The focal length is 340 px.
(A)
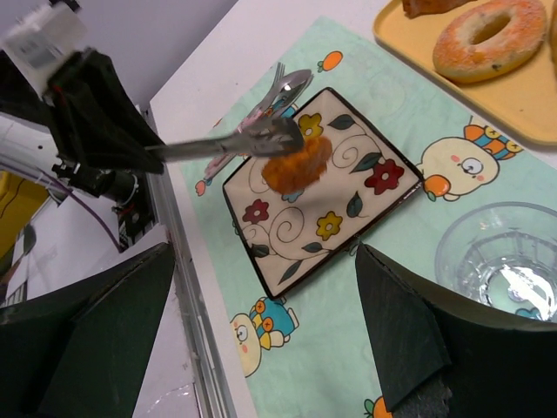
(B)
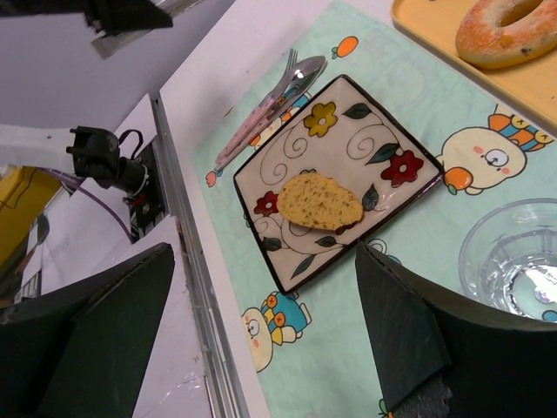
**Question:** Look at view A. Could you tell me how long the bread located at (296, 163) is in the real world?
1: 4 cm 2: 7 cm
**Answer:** 2: 7 cm

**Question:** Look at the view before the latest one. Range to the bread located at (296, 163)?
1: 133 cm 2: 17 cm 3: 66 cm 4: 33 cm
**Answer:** 4: 33 cm

